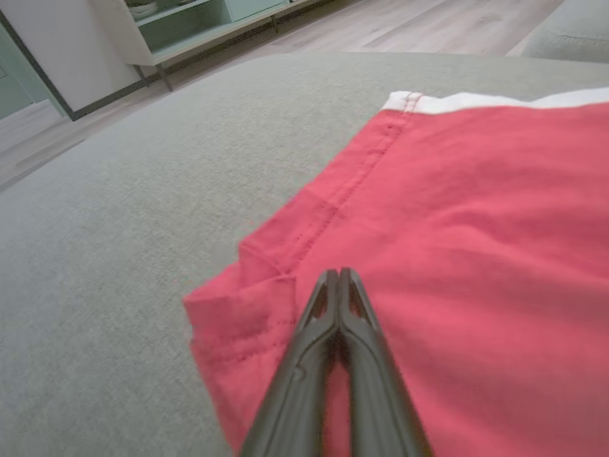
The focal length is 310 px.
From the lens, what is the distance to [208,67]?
6.508ft

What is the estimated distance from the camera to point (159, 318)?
150 mm

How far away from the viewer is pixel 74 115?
185.2 cm

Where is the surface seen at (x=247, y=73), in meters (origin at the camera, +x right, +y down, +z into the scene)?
(-0.069, -0.192, 0.413)

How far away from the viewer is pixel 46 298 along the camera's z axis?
194 millimetres

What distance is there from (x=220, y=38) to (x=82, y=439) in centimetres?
229.8

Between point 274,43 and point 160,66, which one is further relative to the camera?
point 274,43

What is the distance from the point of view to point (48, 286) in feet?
0.660

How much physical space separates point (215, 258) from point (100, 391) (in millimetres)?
75

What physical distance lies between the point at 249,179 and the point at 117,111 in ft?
6.250

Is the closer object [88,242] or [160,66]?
[88,242]

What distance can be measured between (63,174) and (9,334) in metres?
0.192

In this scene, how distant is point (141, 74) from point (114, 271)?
2193 millimetres

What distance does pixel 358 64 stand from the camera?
333mm

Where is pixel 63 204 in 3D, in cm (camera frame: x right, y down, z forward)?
(-19.8, -1.9, 27.5)

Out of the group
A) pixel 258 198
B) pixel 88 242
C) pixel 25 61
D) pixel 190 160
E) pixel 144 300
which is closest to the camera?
pixel 144 300

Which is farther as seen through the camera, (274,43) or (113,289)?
(274,43)

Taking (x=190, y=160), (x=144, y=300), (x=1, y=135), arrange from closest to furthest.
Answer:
(x=144, y=300) < (x=190, y=160) < (x=1, y=135)

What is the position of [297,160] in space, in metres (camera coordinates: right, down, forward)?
(-0.004, -0.043, 0.204)

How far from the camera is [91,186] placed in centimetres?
27.8

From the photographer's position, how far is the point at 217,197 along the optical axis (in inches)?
7.95

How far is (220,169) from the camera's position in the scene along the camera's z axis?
0.742 feet

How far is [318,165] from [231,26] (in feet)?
6.960
